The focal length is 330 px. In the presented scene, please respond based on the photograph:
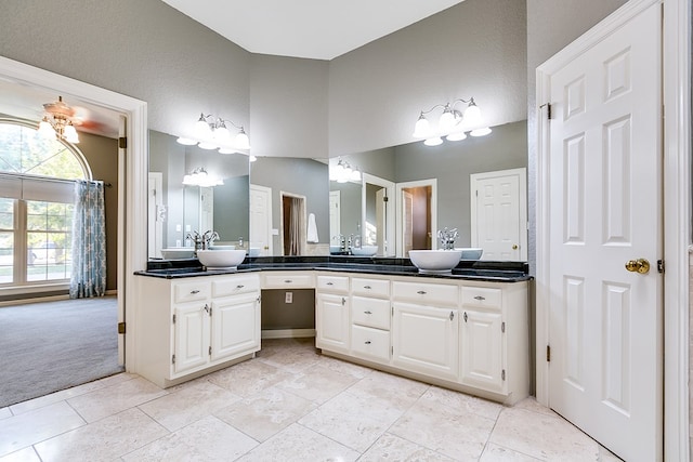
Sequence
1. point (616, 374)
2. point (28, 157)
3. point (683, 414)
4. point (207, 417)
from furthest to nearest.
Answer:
point (28, 157)
point (207, 417)
point (616, 374)
point (683, 414)

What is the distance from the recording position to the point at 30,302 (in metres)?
5.32

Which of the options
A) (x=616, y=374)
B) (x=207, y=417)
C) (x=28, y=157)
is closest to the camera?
(x=616, y=374)

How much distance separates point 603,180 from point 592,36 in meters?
0.78

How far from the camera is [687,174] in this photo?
1.34 meters

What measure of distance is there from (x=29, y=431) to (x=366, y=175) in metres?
2.98

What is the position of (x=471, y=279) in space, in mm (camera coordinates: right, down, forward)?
(825, 321, 2203)

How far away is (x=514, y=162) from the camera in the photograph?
2479 mm

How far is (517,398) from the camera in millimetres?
2135

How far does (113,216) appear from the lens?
620cm

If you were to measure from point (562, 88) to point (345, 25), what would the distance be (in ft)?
6.79

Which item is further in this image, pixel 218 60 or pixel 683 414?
pixel 218 60

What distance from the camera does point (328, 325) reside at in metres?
2.96

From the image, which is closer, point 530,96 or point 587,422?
point 587,422

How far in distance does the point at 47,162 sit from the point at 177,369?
5.42 meters

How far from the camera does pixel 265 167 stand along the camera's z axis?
3.56 m

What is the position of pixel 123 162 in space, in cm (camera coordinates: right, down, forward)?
(-179, -55, 268)

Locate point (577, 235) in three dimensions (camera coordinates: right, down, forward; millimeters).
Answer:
(1308, 25, 1890)

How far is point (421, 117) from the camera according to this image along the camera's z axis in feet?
9.78

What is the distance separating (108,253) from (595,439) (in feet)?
23.6

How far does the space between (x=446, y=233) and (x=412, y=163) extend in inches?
28.1

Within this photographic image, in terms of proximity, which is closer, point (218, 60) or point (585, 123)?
point (585, 123)

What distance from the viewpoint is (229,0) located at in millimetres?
2861
